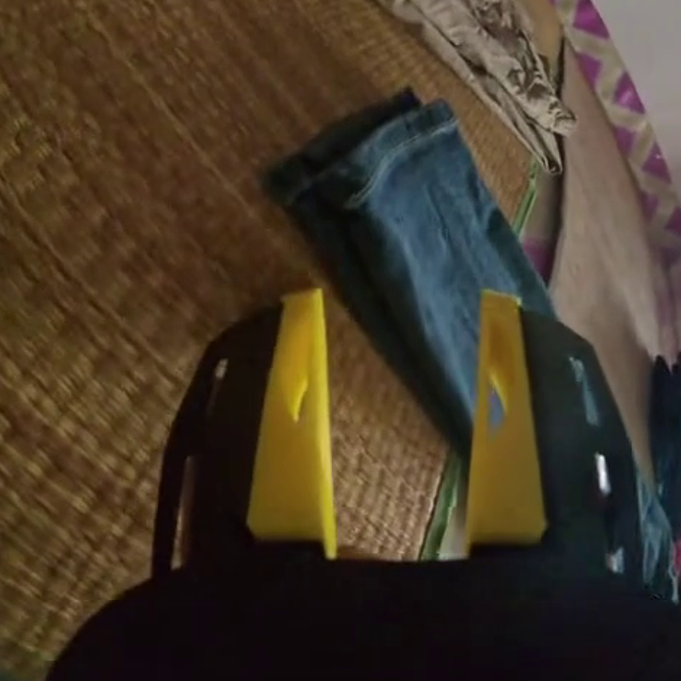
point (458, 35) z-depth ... 0.310 m
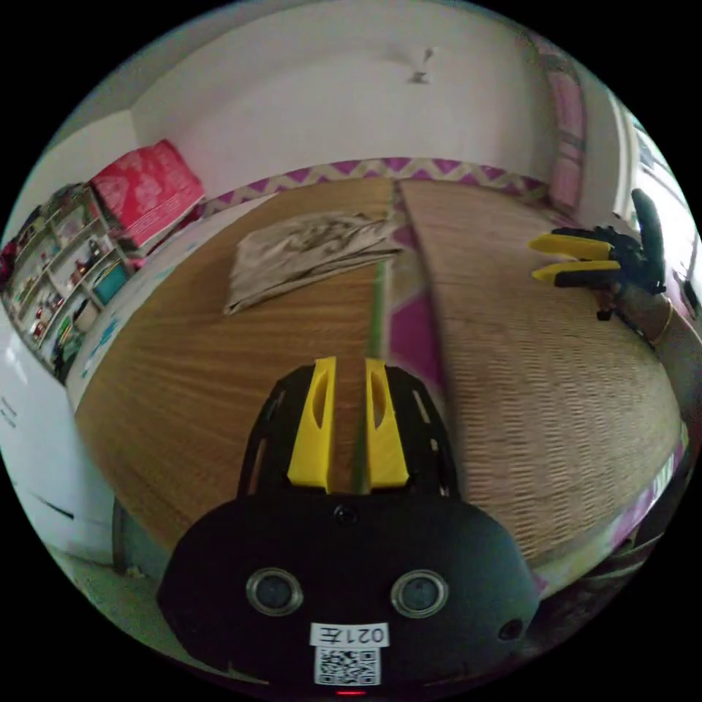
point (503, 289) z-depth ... 0.376 m
